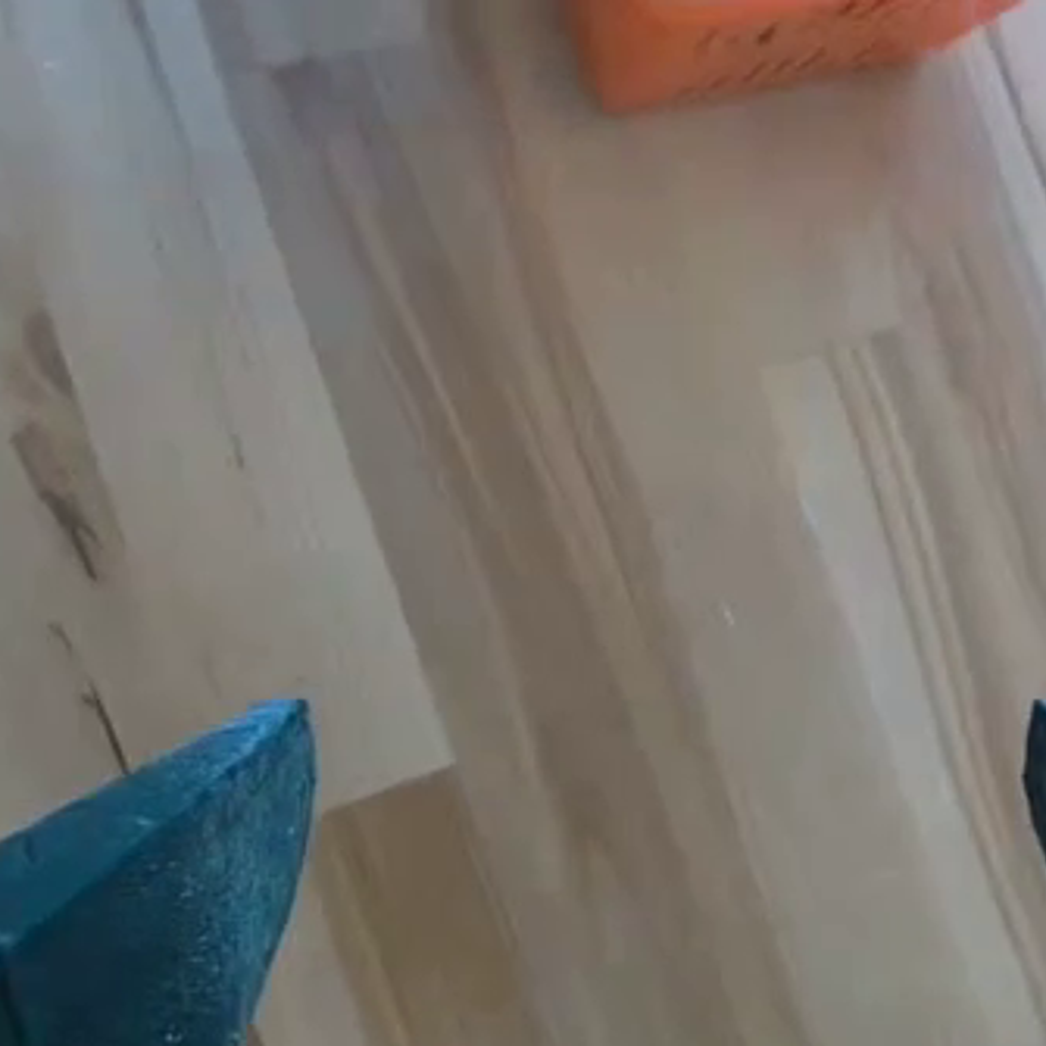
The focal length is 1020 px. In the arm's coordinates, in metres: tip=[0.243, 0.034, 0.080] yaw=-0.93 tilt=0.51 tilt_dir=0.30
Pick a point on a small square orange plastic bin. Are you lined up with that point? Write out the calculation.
Small square orange plastic bin: pixel (672, 48)
Spot straight below the gripper: (549, 717)
Offset right in the picture ≈ 0.021 m
Offset up in the picture ≈ 0.132 m
Picture right, in the arm's axes = (cos(yaw), sin(yaw)) = (cos(-0.93), sin(-0.93)) = (0.598, -0.802)
Picture up, in the arm's axes = (-sin(yaw), cos(yaw)) = (0.802, 0.598)
Move = offset right * picture right + offset up * picture up = 0.021 * (0.598, -0.802) + 0.132 * (0.802, 0.598) = (0.118, 0.062) m
Goal = tip + move = (0.243, 0.034) + (0.118, 0.062) = (0.361, 0.096) m
Distance to move = sqrt(0.118^2 + 0.062^2) = 0.133 m
Lined up (within 0.02 m)? 0.133 >= 0.02, so no
